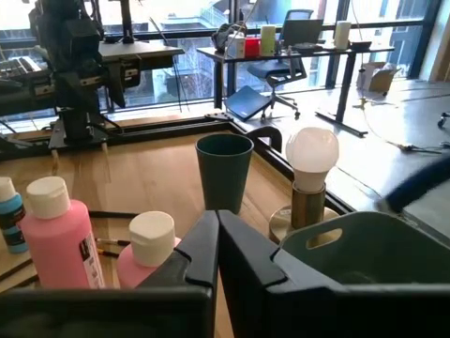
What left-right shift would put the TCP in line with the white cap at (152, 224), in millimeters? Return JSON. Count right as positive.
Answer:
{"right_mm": -34}
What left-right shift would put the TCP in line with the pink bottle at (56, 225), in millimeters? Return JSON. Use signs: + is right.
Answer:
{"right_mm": -111}
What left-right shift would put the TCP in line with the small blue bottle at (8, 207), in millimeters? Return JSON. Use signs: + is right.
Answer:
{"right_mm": -234}
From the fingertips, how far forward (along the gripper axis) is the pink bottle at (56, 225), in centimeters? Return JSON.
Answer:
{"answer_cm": 9.7}
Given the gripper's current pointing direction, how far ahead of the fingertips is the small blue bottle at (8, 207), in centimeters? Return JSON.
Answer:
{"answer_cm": 22.9}
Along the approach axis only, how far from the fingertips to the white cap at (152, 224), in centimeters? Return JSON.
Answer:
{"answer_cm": 5.9}
